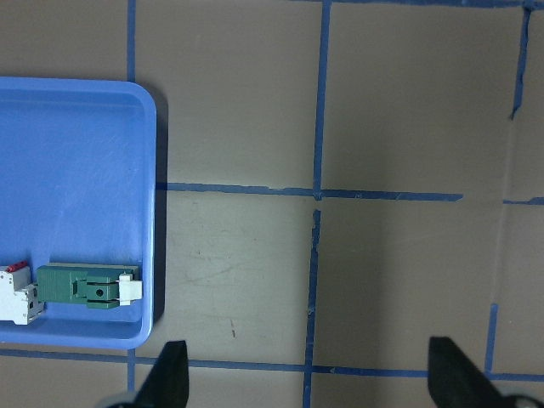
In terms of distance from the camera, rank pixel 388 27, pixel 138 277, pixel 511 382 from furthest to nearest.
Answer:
pixel 511 382 → pixel 138 277 → pixel 388 27

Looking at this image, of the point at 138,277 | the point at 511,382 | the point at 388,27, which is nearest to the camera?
the point at 388,27

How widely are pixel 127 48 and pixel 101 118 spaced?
0.289 feet

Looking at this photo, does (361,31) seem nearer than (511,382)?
Yes

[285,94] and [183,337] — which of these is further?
[183,337]

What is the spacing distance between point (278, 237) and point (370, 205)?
123 mm

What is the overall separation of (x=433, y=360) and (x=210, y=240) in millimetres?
398

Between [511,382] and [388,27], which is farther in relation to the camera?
[511,382]

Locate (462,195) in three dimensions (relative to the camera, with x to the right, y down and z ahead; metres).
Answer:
(0.232, -0.013, 0.500)

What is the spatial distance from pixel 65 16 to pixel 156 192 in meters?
0.230

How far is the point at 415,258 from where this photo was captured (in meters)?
0.513

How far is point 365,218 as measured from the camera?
1.651 feet

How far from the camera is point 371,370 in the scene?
0.537 meters

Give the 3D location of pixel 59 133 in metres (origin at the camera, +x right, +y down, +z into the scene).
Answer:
(-0.263, -0.086, 0.475)

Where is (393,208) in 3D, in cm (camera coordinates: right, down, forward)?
(14.4, 0.4, 50.2)

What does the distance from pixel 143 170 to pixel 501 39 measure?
0.455m

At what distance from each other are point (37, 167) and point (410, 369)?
0.545m

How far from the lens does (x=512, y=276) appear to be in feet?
1.702

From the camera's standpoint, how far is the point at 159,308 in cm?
51.7

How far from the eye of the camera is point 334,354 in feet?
1.752

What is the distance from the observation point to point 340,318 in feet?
1.724

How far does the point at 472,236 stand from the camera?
20.04 inches

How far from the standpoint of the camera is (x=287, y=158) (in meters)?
0.491
